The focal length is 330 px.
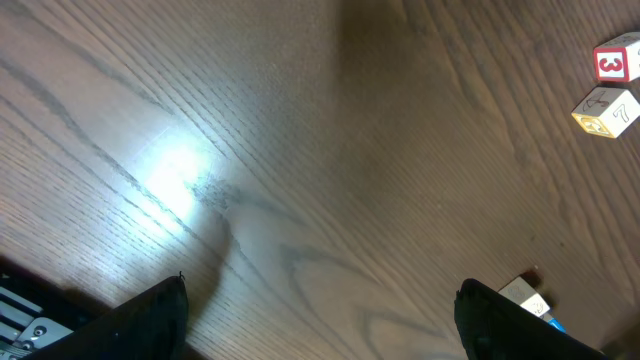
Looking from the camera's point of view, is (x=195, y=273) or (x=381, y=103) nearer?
(x=381, y=103)

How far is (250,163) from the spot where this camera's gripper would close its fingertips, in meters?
0.20

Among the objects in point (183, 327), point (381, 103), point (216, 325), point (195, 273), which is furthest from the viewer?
point (216, 325)

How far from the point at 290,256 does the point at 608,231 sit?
1.122ft

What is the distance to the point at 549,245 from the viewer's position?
344mm

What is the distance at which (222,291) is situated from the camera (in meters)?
0.32

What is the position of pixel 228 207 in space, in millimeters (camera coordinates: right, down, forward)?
(-84, 24, 290)

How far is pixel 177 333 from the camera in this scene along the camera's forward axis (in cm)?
9.1

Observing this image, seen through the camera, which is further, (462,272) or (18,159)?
(462,272)

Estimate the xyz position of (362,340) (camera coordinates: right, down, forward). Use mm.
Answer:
(44, 177, 358)

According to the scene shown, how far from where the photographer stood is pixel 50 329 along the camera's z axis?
0.925ft

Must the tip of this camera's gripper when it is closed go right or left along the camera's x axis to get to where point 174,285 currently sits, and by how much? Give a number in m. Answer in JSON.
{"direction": "left", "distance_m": 0.040}

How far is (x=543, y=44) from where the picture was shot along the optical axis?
274 millimetres

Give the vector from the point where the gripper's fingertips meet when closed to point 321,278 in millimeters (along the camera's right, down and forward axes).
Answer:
(0, 64, 230)

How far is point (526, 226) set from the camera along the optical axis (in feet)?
1.09

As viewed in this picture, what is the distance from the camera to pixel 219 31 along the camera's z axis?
0.798 feet

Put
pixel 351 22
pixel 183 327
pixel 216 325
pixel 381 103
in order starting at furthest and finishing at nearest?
pixel 216 325
pixel 381 103
pixel 351 22
pixel 183 327

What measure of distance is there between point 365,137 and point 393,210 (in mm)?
77

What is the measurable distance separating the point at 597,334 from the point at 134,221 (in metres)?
0.54

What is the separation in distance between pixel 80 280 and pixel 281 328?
0.20m

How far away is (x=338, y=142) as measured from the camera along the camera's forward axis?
28.2 centimetres

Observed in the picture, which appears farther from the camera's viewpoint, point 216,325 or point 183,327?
point 216,325

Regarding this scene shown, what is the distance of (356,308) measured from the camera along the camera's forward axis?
342mm

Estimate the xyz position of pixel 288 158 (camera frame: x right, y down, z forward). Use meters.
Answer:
(-0.030, -0.019, 0.282)

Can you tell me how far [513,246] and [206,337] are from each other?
33.5 cm

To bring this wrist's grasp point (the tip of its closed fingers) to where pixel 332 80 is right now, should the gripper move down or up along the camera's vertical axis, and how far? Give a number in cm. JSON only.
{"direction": "up", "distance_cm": 11.5}

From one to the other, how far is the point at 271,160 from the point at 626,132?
1.116 feet
